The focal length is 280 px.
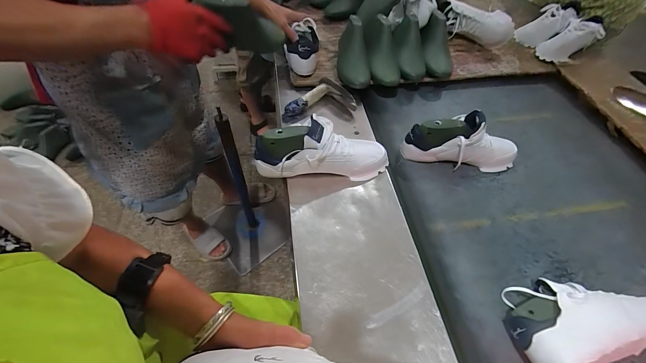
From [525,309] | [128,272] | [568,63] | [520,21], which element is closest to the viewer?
[128,272]

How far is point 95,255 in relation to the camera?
1.052 feet

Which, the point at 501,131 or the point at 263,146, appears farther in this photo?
the point at 501,131

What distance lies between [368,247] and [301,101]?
1.379 ft

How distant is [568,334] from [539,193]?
369 mm

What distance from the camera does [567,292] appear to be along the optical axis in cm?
47.9

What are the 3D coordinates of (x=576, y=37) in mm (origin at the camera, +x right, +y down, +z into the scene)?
(864, -491, 947)

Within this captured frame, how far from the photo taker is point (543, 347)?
424 millimetres

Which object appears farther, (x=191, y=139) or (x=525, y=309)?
(x=191, y=139)

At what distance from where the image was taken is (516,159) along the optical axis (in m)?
0.734

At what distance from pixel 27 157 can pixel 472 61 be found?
43.57 inches

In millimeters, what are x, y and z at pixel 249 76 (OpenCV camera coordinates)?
(-336, -478, 1267)

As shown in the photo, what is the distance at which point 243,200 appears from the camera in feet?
4.465

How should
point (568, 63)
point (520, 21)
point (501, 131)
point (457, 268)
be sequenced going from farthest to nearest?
point (520, 21)
point (568, 63)
point (501, 131)
point (457, 268)

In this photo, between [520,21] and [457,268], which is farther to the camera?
[520,21]

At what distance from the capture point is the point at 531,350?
43.5cm

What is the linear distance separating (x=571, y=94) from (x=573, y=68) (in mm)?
137

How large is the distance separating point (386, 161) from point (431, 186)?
0.142 m

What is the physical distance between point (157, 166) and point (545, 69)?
4.118 ft

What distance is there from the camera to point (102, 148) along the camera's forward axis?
25.53 inches

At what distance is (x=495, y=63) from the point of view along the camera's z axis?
37.07 inches

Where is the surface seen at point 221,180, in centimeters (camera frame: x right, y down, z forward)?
(-45.1, -0.6, 123.4)

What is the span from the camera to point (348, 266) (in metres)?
0.525
